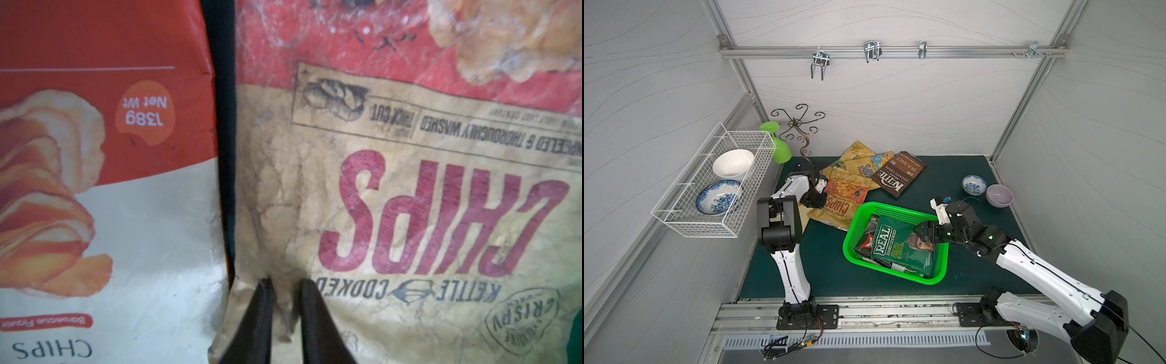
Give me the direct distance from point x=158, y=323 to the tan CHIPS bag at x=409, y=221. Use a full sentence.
Measured in 3D, the distance from point x=158, y=323 to the tan CHIPS bag at x=409, y=221 is 0.14 metres.
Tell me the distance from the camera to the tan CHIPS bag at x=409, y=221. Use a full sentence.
The distance between the lens and the tan CHIPS bag at x=409, y=221 is 0.09 metres.
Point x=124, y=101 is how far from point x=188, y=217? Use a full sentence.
Measured in 3D, the distance from point x=188, y=217 to point x=124, y=101 is 0.05 metres.
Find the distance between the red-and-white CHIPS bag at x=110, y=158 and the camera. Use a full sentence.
The camera sees the red-and-white CHIPS bag at x=110, y=158 at a depth of 0.09 metres.
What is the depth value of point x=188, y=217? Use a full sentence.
Point x=188, y=217 has a depth from the camera of 0.10 metres.
